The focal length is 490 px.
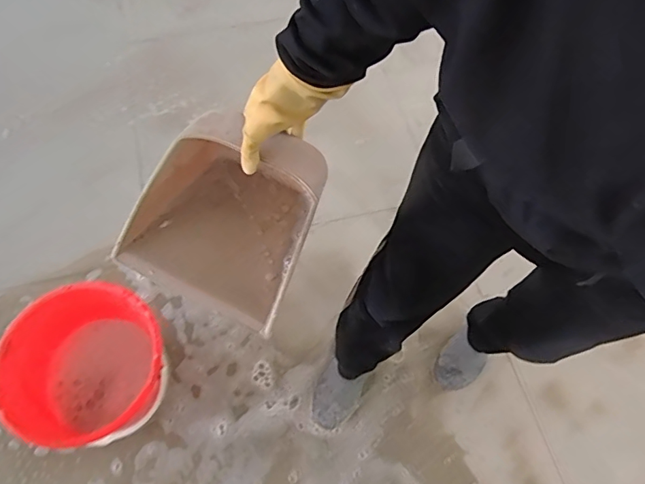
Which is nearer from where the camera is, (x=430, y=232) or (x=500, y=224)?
(x=500, y=224)

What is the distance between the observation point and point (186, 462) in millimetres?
1079

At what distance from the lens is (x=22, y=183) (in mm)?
1280

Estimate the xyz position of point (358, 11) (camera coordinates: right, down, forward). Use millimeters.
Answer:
(30, -188, 393)

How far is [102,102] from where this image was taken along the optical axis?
58.97 inches

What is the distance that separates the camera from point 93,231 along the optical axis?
1.465m

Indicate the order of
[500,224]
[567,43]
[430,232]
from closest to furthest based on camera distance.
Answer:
1. [567,43]
2. [500,224]
3. [430,232]

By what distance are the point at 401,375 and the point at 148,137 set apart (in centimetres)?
101.7

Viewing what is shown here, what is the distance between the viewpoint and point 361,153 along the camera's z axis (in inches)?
61.24

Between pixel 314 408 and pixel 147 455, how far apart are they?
0.388 m

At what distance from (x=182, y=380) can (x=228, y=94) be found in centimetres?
92.8

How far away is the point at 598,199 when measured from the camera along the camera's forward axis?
0.840ft

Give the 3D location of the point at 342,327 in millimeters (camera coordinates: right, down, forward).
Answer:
(42, 182, 1047)

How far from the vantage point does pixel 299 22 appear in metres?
0.495

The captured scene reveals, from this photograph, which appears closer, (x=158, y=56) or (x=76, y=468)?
(x=76, y=468)

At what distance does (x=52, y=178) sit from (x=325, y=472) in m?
1.043

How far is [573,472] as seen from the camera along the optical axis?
113.9cm

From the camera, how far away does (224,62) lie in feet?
5.434

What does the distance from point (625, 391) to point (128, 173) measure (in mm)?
1479

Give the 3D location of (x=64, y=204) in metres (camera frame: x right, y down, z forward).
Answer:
(-0.746, -0.108, 1.372)

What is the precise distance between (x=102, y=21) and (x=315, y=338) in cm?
131.0

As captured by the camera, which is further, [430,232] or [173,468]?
[173,468]

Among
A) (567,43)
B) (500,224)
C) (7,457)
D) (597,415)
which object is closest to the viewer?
(567,43)
